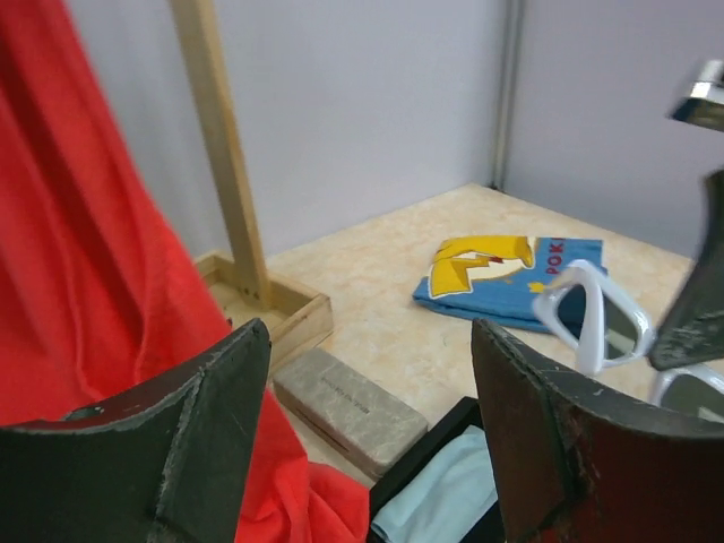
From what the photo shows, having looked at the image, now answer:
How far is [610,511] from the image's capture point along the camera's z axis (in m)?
0.065

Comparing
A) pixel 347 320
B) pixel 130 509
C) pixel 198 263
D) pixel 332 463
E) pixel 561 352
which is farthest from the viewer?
pixel 198 263

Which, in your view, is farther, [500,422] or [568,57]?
[568,57]

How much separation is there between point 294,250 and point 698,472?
2.385 feet

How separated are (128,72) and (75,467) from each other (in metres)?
0.592

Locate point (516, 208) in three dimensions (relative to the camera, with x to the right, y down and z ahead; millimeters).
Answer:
(285, -122, 848)

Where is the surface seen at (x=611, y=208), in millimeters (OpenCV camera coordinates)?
(451, -118, 812)

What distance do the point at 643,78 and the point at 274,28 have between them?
576 mm

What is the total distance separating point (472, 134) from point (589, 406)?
912 mm

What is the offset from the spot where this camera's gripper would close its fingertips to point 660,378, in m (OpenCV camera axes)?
(0.165, 0.041, 0.100)

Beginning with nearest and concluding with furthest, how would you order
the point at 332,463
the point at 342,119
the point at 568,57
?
the point at 332,463 → the point at 342,119 → the point at 568,57

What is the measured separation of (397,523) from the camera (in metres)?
0.352

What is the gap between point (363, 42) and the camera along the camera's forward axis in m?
0.685

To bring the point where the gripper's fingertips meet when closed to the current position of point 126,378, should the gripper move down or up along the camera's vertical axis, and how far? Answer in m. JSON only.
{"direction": "down", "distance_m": 0.038}

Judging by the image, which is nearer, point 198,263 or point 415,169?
point 198,263

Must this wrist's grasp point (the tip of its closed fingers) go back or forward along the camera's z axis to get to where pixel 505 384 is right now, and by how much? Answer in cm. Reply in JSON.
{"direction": "back", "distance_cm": 3.9}

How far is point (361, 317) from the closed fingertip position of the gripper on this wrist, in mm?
442

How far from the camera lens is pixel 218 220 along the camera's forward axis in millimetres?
664

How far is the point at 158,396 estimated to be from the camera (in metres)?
0.083

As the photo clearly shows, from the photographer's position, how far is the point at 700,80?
240 mm

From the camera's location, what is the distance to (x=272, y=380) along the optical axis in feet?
1.616

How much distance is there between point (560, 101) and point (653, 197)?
9.51 inches

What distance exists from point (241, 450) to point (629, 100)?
0.834m

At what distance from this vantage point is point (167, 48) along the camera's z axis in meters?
0.534

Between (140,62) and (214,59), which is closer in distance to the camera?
(214,59)

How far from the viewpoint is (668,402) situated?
0.805 feet

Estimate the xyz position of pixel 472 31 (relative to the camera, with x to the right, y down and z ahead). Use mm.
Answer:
(191, -441, 802)
